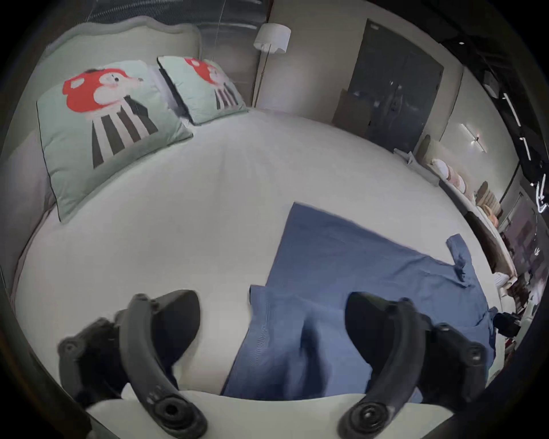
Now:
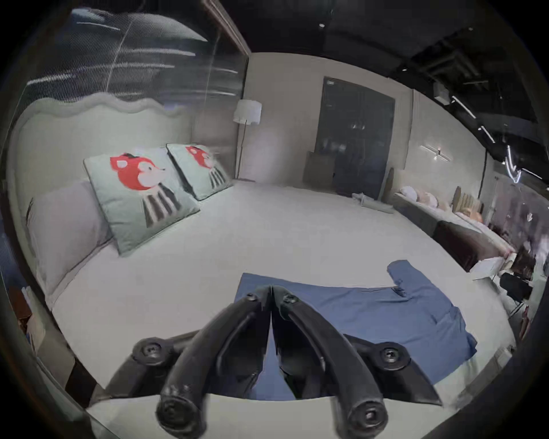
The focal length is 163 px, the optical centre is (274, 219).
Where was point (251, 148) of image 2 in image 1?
[272, 80]
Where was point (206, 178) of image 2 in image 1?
[210, 96]
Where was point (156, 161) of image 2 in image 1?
[131, 71]
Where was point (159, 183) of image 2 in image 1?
[125, 97]
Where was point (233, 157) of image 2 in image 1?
[250, 87]
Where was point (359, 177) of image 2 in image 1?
[392, 134]
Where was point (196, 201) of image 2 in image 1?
[190, 125]
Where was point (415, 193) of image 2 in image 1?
[447, 170]
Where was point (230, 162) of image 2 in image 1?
[247, 92]
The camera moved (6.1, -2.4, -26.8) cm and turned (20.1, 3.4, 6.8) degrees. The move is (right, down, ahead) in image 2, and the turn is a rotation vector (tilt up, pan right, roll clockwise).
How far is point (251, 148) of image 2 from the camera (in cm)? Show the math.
In image 1: (272, 80)
Lens distortion: too large to triangulate
Depth ≈ 269.2 cm
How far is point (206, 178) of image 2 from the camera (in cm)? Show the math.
In image 1: (210, 96)
Lens distortion: too large to triangulate
Depth ≈ 90.0 cm
